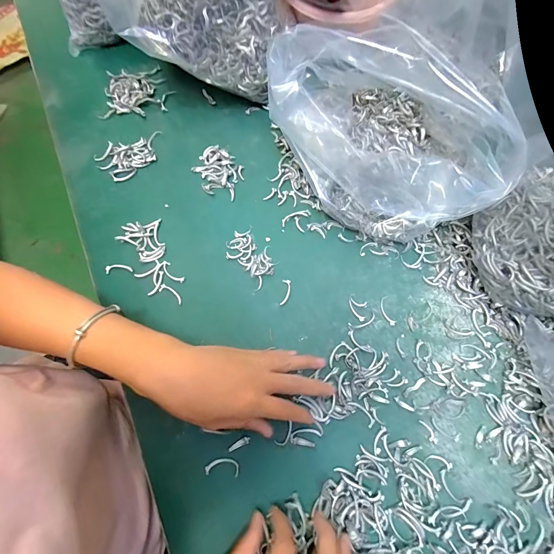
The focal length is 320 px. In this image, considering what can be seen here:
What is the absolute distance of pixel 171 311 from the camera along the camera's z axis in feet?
1.140

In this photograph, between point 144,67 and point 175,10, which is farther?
point 144,67

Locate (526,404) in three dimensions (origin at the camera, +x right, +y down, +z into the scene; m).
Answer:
(0.245, 0.125, 0.318)

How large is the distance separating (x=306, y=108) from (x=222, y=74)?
0.123m

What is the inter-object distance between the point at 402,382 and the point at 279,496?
0.156 m

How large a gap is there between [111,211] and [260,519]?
359mm

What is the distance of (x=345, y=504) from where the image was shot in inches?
11.12

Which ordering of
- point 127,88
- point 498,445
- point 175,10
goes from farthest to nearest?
1. point 127,88
2. point 175,10
3. point 498,445

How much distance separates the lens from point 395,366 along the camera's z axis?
0.332 m

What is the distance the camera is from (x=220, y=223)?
0.385 m

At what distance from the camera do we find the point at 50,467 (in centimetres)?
18.3

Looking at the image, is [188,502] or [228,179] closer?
[188,502]

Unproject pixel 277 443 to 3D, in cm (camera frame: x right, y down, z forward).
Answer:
(0.0, 15.6, 30.3)

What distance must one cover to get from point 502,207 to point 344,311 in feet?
0.640

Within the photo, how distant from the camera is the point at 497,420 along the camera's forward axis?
1.026 feet

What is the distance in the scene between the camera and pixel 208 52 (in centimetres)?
39.2

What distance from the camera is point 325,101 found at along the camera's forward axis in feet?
1.247

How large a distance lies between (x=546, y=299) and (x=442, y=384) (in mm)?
121

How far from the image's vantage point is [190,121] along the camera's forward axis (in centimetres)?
43.8

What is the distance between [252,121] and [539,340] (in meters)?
0.422

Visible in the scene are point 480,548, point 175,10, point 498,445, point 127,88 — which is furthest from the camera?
point 127,88

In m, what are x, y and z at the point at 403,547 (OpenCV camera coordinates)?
(0.107, 0.228, 0.273)

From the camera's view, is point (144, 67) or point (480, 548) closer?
point (480, 548)
